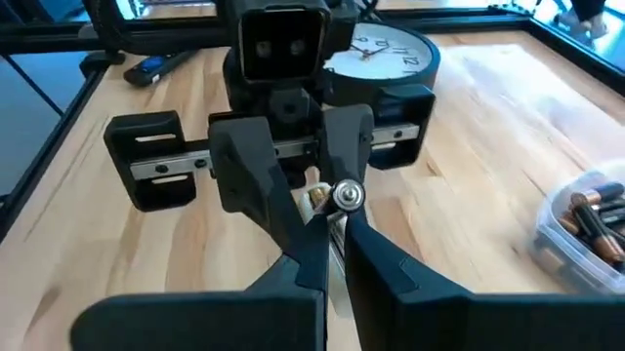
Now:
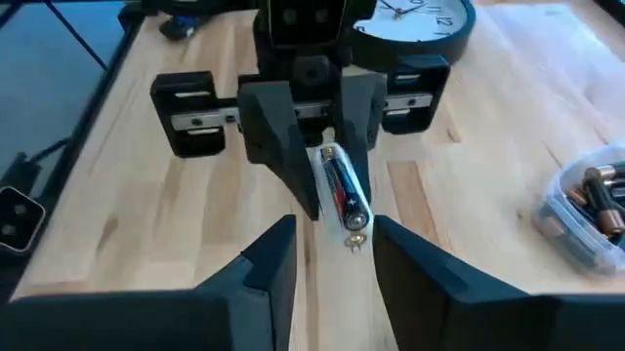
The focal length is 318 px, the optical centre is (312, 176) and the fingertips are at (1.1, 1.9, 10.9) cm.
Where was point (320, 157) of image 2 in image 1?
[308, 199]
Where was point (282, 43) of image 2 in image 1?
[256, 78]
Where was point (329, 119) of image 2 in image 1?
[312, 157]
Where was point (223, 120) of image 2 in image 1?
[192, 165]
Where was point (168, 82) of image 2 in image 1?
[126, 124]
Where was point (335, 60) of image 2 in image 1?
[314, 95]
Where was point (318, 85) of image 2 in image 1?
[298, 121]
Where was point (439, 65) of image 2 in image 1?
[425, 94]
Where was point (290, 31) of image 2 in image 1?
[264, 65]
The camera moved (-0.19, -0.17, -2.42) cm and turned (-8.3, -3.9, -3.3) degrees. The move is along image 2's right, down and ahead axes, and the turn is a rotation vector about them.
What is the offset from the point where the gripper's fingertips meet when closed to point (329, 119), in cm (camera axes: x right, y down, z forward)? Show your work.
Same point in image 1: (312, 157)
Lens distortion: small
Corrected for the turn = (312, 157) rotated by (8.3, 3.9, 3.3) degrees = (336, 111)
Disparity in y = 111 - 119 = -8 px, too small to triangulate
Depth: about 21.2 cm
Right of the camera = (x - centre x) * depth / focal length = (329 - 312) * 21.2 / 318 = 1.1 cm
Down from the camera = (y - centre y) * depth / focal length = (119 - 176) * 21.2 / 318 = -3.8 cm
From the fingertips = (right, down, depth) - fingertips = (1.1, -3.8, 21.2) - (1.1, 1.9, 10.9) = (0.0, -5.7, 10.3) cm
Between the fingers? no
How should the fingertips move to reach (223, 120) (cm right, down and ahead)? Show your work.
Same point in image 1: (192, 165)
Lens distortion: small
Corrected for the turn = (192, 165) rotated by (8.3, 3.9, 3.3) degrees = (217, 113)
Disparity in y = 113 - 120 = -7 px, too small to triangulate
Depth: about 20.7 cm
Right of the camera = (x - centre x) * depth / focal length = (223 - 312) * 20.7 / 318 = -5.8 cm
Down from the camera = (y - centre y) * depth / focal length = (120 - 176) * 20.7 / 318 = -3.6 cm
From the fingertips = (right, down, depth) - fingertips = (-5.8, -3.6, 20.7) - (1.1, 1.9, 10.9) = (-6.9, -5.5, 9.8) cm
Between the fingers? no
